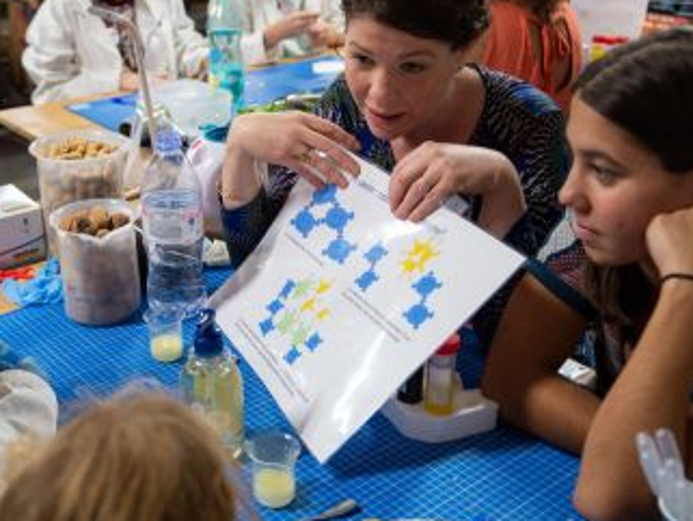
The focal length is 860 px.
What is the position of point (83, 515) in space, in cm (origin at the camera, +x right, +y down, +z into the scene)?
(-18, 18, 60)

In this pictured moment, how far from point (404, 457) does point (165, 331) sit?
1.47 feet

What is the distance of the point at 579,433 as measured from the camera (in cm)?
117

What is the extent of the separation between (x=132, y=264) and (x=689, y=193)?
34.4 inches

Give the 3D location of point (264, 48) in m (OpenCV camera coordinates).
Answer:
(-0.31, -0.81, 3.23)

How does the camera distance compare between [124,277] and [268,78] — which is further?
[268,78]

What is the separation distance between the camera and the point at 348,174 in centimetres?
131

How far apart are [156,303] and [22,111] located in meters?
1.47

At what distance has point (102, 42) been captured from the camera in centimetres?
301

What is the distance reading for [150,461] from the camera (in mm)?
627

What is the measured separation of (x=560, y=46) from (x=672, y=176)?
1.48m

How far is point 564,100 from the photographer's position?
2.58 m

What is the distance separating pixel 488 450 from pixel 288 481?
29 cm

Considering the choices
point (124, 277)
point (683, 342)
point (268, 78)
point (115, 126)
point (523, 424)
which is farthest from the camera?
point (268, 78)

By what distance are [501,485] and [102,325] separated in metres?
0.72

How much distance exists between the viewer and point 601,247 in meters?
1.15

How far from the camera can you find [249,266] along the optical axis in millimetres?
1386

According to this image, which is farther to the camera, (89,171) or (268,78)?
(268,78)

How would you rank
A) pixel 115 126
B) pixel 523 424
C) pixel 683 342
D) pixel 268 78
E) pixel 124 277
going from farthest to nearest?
pixel 268 78, pixel 115 126, pixel 124 277, pixel 523 424, pixel 683 342

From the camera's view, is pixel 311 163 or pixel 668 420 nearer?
pixel 668 420

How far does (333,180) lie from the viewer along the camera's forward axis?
1.32 m

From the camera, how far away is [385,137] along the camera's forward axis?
1507 millimetres

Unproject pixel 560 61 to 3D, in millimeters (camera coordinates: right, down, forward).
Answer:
(595, -561, 2482)
